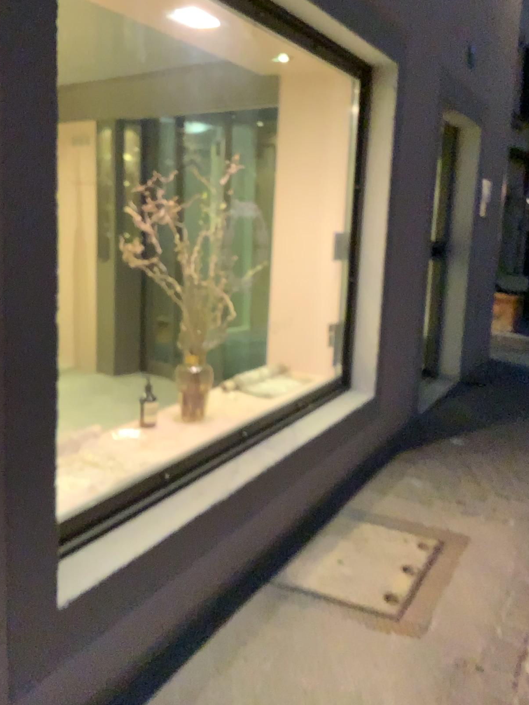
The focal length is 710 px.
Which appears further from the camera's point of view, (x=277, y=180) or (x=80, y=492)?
(x=277, y=180)

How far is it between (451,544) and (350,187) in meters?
1.81

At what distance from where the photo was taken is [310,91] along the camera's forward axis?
11.9ft

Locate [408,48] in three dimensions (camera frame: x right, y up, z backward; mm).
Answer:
(766, 1609, -3662)

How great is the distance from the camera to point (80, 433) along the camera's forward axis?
2.65 meters

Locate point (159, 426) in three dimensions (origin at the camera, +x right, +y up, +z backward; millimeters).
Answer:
(-408, -286, -2774)

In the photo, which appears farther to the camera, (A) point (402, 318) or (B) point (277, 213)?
(A) point (402, 318)

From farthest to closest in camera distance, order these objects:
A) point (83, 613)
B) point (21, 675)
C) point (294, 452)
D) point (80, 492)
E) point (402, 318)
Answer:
point (402, 318) → point (294, 452) → point (80, 492) → point (83, 613) → point (21, 675)

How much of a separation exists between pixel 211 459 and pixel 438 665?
1006mm

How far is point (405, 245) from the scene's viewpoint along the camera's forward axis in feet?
13.1

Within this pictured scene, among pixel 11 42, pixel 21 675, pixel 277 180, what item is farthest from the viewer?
pixel 277 180

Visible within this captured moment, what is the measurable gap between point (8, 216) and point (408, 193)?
2.91 metres

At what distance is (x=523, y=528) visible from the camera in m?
3.08

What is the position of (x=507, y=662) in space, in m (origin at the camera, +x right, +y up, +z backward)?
(0.73, -0.93, -2.15)

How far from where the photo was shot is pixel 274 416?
10.0 feet

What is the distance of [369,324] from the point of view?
372cm

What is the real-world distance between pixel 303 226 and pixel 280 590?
77.9 inches

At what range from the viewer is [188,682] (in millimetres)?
1990

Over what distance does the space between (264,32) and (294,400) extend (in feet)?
5.19

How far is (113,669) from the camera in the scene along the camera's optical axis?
6.34 feet

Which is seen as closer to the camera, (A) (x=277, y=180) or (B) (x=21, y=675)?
(B) (x=21, y=675)

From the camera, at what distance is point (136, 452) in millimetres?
2487

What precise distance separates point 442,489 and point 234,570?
1.33m
